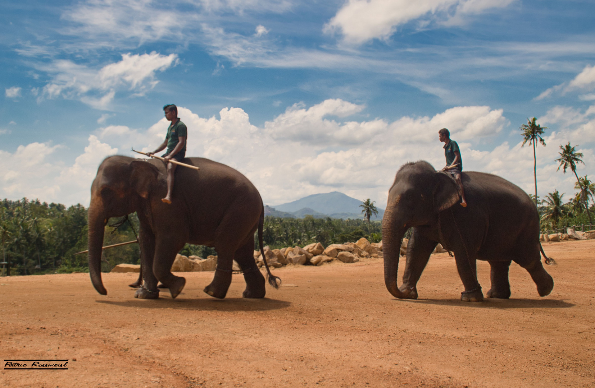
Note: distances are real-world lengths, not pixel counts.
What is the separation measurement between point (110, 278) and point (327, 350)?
10.4 m

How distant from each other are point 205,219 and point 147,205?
102 cm

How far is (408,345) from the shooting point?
195 inches

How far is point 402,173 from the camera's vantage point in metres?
8.88

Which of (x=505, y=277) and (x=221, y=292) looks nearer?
(x=221, y=292)

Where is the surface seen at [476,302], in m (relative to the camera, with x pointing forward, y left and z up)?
(8.44, -3.50, -2.12)

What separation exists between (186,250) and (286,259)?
29571 millimetres

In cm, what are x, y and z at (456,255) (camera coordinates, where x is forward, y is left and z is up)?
(845, -312, -120)

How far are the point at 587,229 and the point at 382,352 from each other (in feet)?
151

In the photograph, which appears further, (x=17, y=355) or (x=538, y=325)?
(x=538, y=325)

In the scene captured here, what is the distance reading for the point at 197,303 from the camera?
7324mm

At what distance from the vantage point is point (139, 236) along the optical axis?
803 centimetres

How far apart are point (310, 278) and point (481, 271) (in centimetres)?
617

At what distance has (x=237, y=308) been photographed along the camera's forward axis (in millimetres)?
6887

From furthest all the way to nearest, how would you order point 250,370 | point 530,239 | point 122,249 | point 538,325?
1. point 122,249
2. point 530,239
3. point 538,325
4. point 250,370

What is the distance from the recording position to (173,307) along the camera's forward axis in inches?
266

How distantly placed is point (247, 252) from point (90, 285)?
14.5ft

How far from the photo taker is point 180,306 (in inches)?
269

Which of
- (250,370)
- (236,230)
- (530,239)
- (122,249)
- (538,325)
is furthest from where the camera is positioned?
(122,249)

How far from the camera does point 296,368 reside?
3977mm

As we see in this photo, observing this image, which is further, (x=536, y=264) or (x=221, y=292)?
(x=536, y=264)

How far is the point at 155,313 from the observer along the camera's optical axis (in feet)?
19.9

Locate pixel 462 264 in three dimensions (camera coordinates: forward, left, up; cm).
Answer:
(837, -321, -137)
